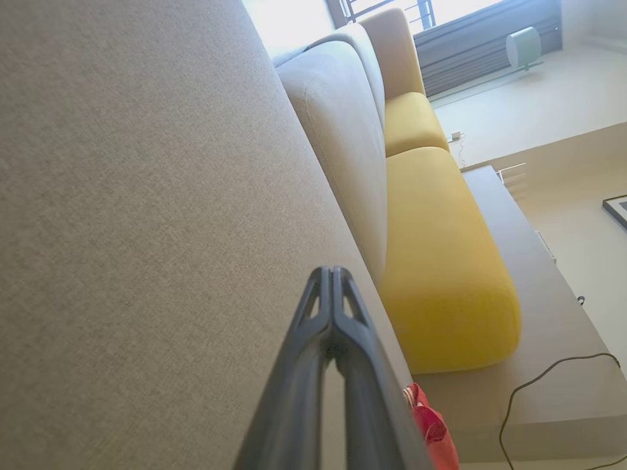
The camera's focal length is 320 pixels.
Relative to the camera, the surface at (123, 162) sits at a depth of 0.17m.
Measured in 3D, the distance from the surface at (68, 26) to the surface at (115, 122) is 0.05m.
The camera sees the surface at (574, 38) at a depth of 2.99m.
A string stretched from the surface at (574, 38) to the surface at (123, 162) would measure 4.34m.
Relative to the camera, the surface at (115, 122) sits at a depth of 0.17m.
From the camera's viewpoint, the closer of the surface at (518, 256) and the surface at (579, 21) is the surface at (518, 256).
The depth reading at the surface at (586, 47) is 2.92m.
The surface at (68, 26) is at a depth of 0.16m.
